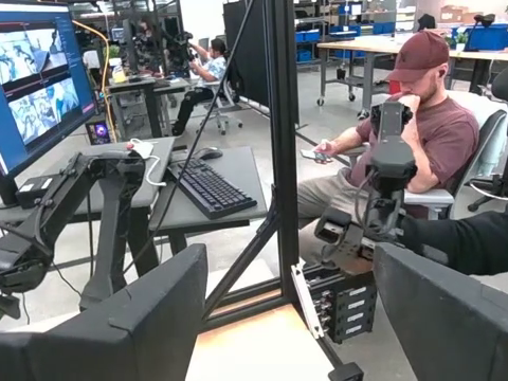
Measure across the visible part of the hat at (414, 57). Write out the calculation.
Physical size ≈ 13.6 cm
Edges: (405, 43), (424, 73)
Size in pixels = √((424 - 405)² + (73 - 43)²) = 36 px
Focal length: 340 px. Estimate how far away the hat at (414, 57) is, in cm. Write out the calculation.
Depth = focal length × physical size / size in pixels = 340 × 13.6 / 36 = 128.4 cm
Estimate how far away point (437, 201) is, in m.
1.309
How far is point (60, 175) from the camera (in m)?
0.551
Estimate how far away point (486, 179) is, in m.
2.792
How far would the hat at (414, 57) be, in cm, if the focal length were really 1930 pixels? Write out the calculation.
Depth = focal length × physical size / size in pixels = 1930 × 13.6 / 36 = 729.1 cm
